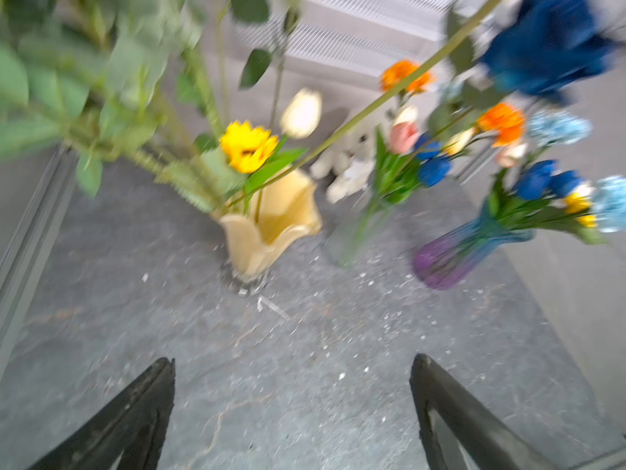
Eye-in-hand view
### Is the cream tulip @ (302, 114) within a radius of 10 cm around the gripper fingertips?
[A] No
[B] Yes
A

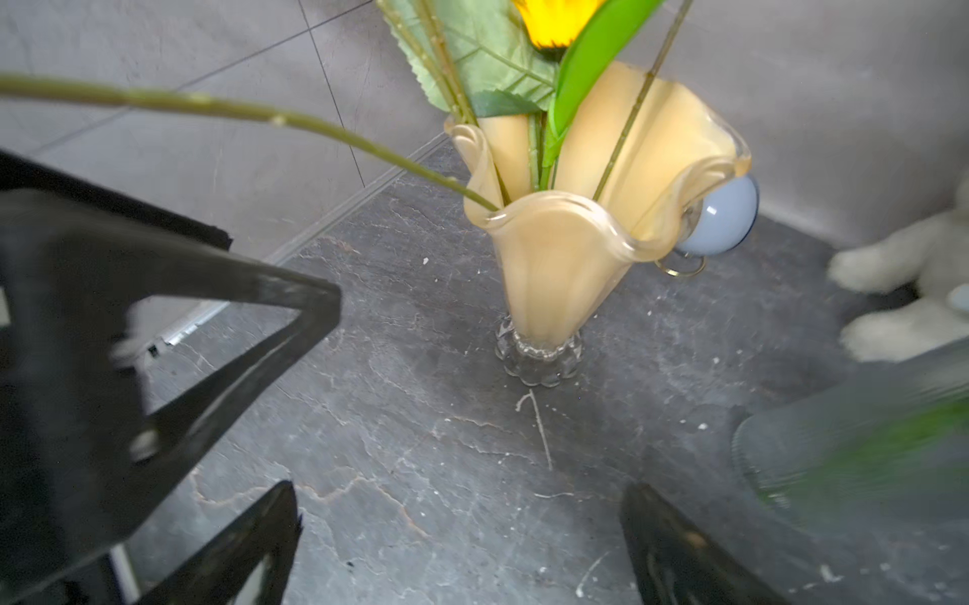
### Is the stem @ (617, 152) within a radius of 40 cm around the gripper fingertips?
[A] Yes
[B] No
A

